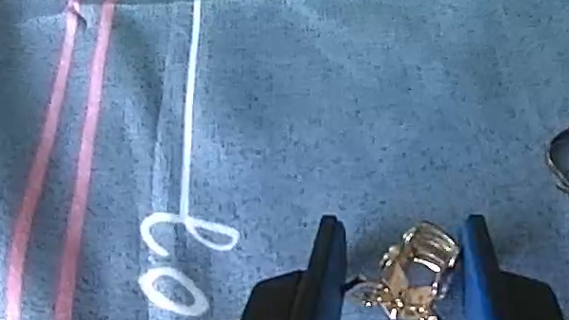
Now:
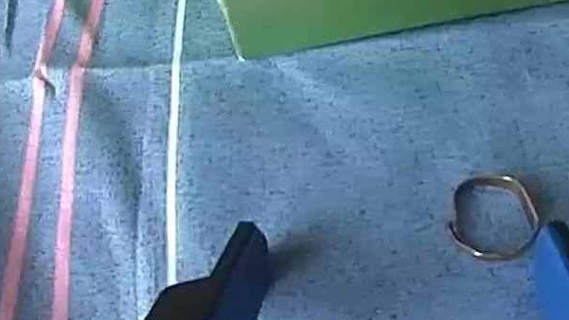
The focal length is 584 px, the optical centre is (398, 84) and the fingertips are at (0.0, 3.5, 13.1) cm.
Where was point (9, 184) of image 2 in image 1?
[39, 98]
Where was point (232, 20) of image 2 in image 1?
out of view
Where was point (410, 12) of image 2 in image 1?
out of view
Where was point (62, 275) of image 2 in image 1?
[84, 171]
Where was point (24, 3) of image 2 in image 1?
out of view
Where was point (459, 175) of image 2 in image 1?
[442, 85]
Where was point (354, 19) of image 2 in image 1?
out of view
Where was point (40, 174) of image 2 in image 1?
[69, 90]
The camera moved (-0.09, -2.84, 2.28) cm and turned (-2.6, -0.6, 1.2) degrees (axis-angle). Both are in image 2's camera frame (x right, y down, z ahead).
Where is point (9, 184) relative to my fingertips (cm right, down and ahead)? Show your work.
Match in image 1: (39, 98)
Lens distortion: too large to triangulate
Estimated depth ≈ 13.4 cm
Right of the camera ≈ -10.8 cm
Down from the camera ≈ 2.8 cm
From the fingertips = (right, down, depth) - fingertips = (-10.8, 2.8, 13.4) - (0.0, 3.5, 13.1) = (-10.8, -0.7, 0.3) cm
Between the fingers? no
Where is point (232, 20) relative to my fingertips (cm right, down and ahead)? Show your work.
Match in image 1: out of view, so can't triangulate
Estimated depth ≈ 14.1 cm
Right of the camera = (x - centre x) · depth / focal length = (232 - 398) · 14.1 / 584 = -4.0 cm
Down from the camera = (y - centre y) · depth / focal length = (20 - 84) · 14.1 / 584 = -1.5 cm
From the fingertips = (right, down, depth) - fingertips = (-4.0, -1.5, 14.1) - (0.0, 3.5, 13.1) = (-4.0, -5.0, 1.0) cm
Between the fingers? no
